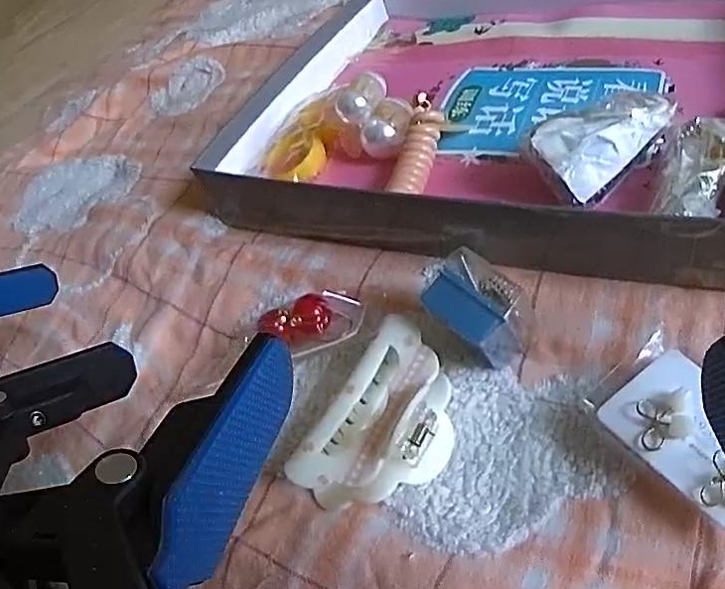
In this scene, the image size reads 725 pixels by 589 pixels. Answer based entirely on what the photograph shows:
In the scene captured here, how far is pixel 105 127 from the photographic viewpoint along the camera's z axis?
19.44 inches

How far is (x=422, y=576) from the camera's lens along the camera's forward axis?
192 mm

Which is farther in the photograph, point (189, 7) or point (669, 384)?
point (189, 7)

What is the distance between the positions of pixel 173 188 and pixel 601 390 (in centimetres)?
28.7

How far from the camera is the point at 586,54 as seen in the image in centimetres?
33.0

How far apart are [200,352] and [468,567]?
0.161 meters

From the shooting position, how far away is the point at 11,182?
49.3 centimetres

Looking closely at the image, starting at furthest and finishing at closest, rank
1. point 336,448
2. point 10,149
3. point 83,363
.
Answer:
1. point 10,149
2. point 336,448
3. point 83,363

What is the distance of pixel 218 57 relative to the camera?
0.478 metres

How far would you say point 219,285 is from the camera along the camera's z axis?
1.003 ft

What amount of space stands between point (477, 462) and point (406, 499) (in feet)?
0.095

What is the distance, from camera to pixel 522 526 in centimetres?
19.0

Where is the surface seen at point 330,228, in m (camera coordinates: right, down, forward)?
(-0.015, -0.031, 0.288)

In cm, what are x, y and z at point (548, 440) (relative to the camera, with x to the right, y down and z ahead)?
(6.4, 5.4, 20.8)

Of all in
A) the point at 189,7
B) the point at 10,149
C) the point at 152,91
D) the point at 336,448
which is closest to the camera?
the point at 336,448

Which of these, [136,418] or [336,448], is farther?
[136,418]

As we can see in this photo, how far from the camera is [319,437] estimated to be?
0.212 m

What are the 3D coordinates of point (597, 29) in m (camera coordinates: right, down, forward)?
(0.147, -0.168, 0.342)

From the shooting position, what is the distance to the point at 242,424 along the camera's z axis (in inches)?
4.20

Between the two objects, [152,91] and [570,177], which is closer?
[570,177]

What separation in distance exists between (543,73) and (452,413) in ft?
0.700

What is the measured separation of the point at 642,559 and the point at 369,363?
0.383ft

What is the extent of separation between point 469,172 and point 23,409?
226 mm
